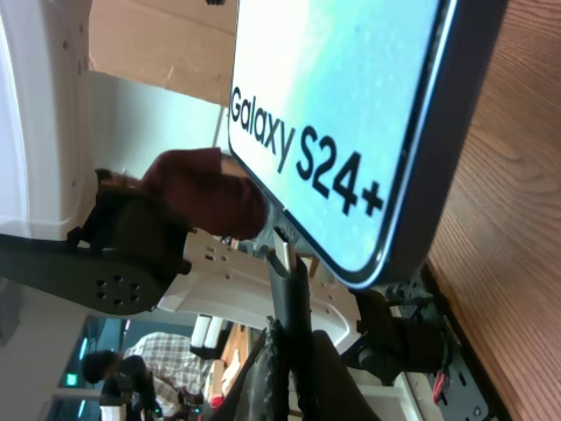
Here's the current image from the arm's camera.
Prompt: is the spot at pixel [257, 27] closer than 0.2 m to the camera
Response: yes

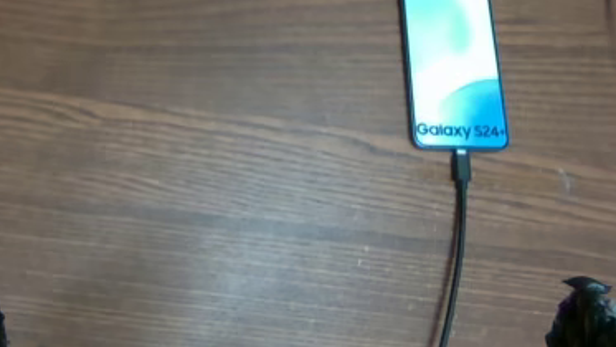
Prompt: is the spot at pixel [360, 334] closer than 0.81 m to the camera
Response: yes

